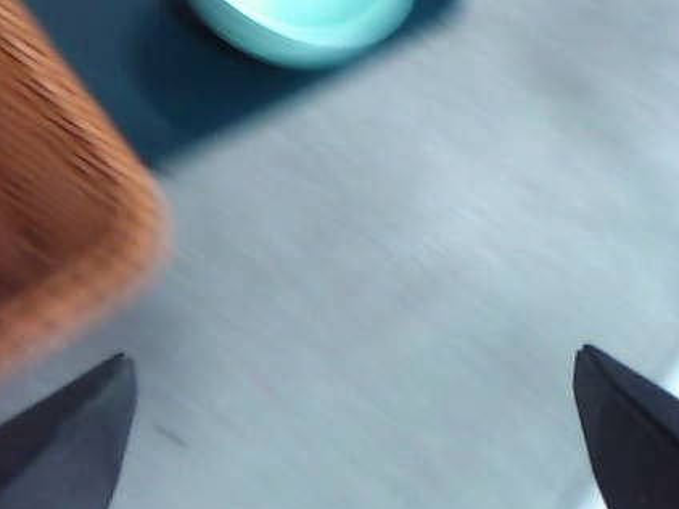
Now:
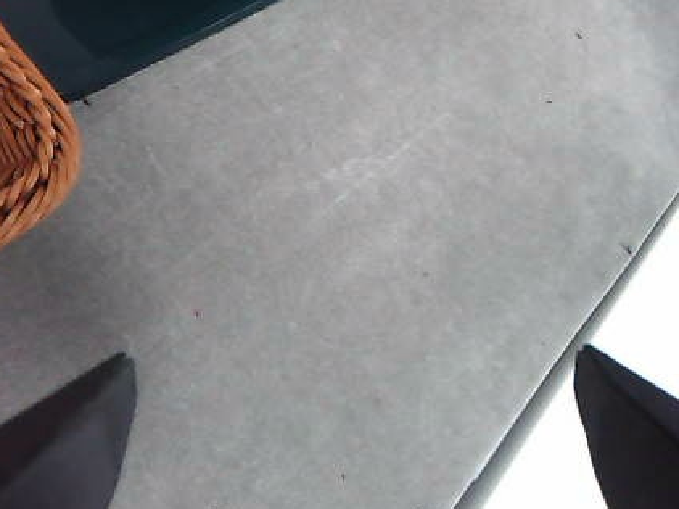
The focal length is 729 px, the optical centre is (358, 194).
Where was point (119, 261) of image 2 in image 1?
[195, 333]
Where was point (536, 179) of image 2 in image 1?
[602, 254]
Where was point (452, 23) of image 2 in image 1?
[518, 96]
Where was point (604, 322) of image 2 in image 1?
hidden
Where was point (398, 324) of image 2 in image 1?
[462, 401]
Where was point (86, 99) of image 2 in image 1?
[169, 173]
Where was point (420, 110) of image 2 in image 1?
[486, 183]
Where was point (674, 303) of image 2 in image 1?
out of view
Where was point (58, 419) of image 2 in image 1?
on the gripper
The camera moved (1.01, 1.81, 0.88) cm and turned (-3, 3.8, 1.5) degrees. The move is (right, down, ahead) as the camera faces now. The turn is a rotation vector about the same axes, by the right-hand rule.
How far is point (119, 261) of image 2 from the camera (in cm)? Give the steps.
Same point in image 1: (195, 333)
Lens distortion: small
Without the rotation = (195, 333) rotated by (3, -3.8, -1.5) degrees = (148, 301)
Parallax in y = 301 - 261 = 40 px
Pixels from centre = 301 - 194 = 107 px
Depth = (focal length * move down - pixels from centre * move ahead) / parallax = (729 * 1.81 - 107 * 0.88) / 40 = (1319.49 - 94.16) / 40 = 1225.33 / 40 = 30.6 cm
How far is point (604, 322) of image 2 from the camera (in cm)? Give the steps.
Same point in image 1: hidden, so can't triangulate
Depth by eye: about 43.0 cm
